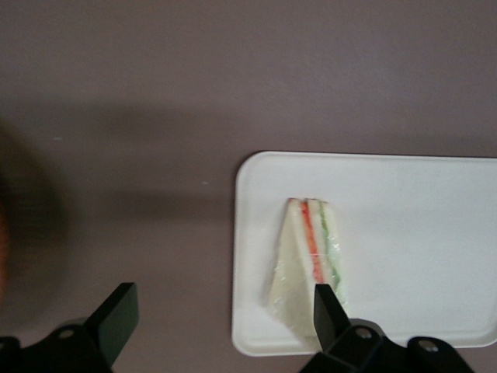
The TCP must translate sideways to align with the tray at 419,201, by 0.210 meters right.
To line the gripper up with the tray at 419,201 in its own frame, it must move 0.008 meters up.
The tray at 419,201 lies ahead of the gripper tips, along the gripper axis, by 0.189 meters.
